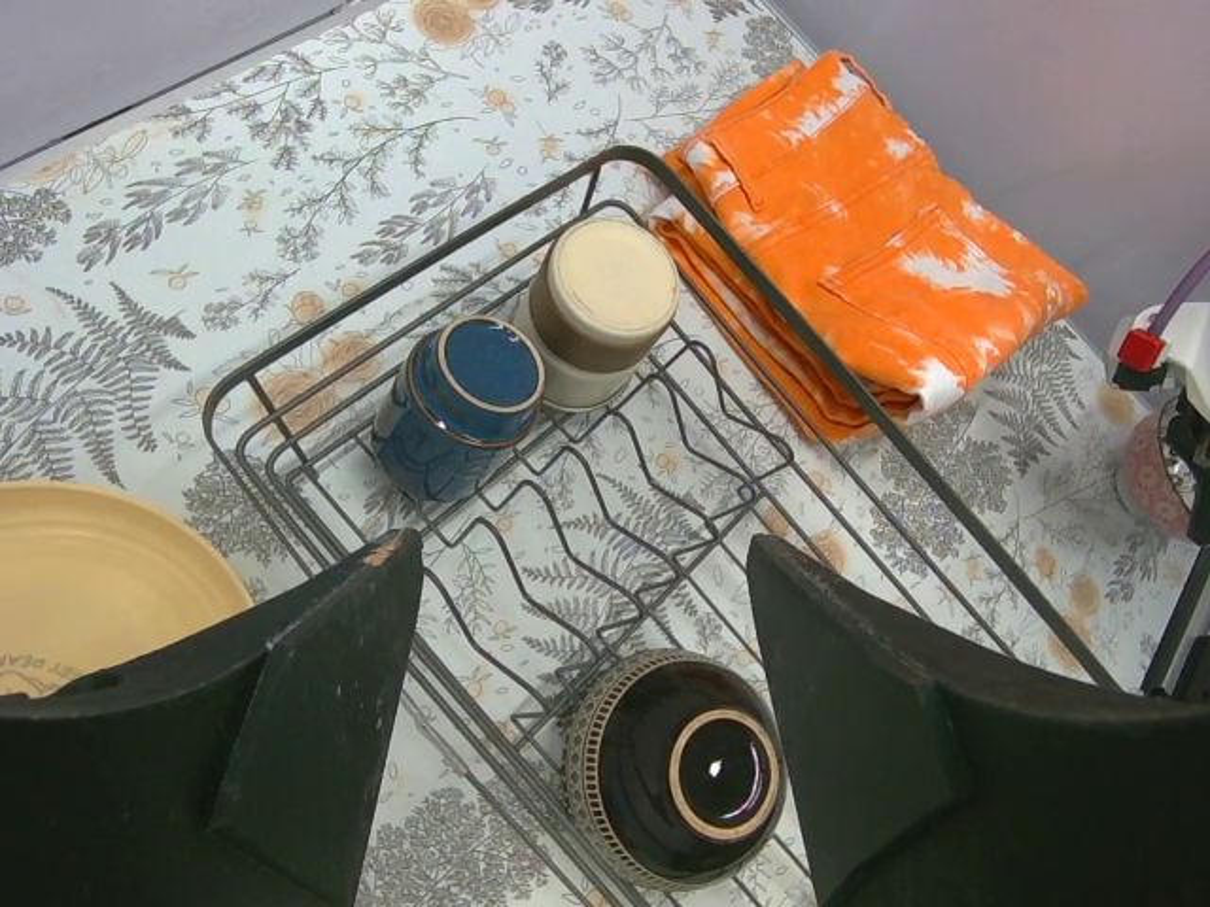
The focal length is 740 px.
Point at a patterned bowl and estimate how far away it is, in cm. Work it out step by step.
Position in the image: (674, 766)
Endpoints: (592, 688), (755, 851)
Apparent span = sqrt((755 - 592)**2 + (851 - 688)**2) = 231 px
Physical span ~ 10.0 cm
Depth = focal length * physical span / apparent span = 740 * 10.0 / 231 = 32.0 cm
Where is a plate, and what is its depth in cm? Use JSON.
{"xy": [106, 581], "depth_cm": 33.4}
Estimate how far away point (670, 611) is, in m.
0.42
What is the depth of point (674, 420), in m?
0.46
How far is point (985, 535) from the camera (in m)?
0.37
